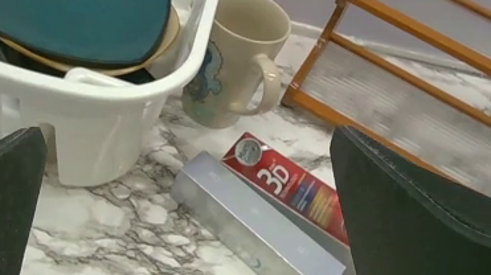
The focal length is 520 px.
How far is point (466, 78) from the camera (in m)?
0.82
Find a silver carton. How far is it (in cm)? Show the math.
Location: (281, 254)
Edge pixels: (235, 254), (274, 209)
Size in the image = sqrt((274 - 235)^2 + (254 - 209)^2) = 60 px
Actual size: about 5.5 cm
Depth = focal length * actual size / size in the image = 520 * 5.5 / 60 = 47.7 cm
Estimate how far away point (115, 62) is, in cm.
51.0
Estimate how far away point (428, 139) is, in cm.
68.2
